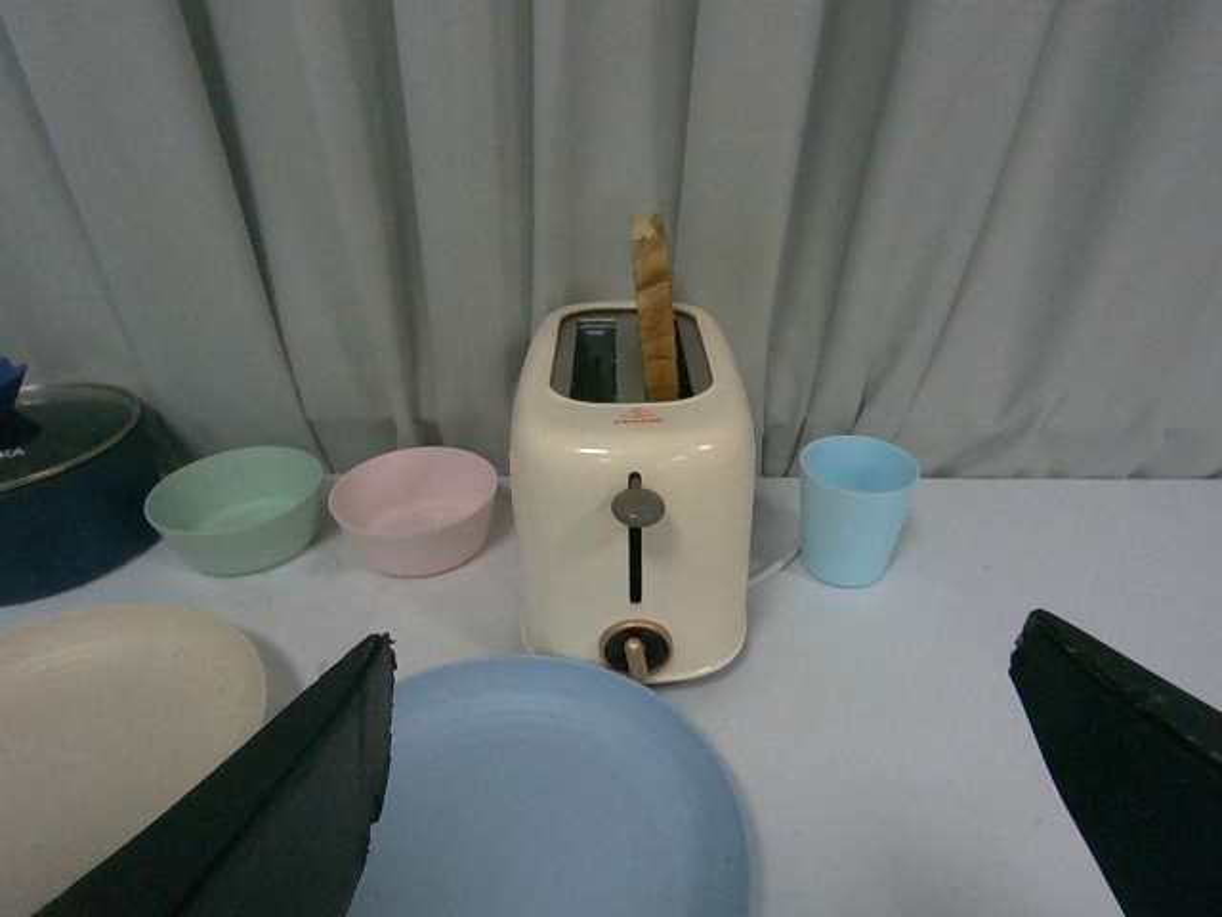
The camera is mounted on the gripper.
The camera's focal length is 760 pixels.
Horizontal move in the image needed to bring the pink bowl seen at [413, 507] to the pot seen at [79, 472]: left.
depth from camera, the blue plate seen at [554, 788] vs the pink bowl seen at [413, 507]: closer
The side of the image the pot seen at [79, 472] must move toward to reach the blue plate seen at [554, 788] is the right.
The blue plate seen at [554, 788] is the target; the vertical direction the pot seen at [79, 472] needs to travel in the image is down.
